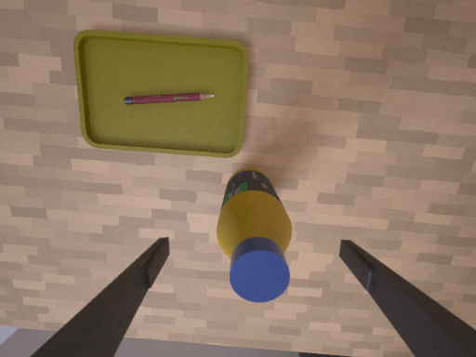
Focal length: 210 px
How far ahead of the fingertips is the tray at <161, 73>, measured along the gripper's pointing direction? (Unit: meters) 0.128 meters
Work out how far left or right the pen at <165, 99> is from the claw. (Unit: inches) left 3.3 inches
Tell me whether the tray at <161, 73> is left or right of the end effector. left
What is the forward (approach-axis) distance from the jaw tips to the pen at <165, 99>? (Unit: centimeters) 12.0 centimeters
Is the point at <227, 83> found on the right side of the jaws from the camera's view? no
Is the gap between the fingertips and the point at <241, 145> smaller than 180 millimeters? yes
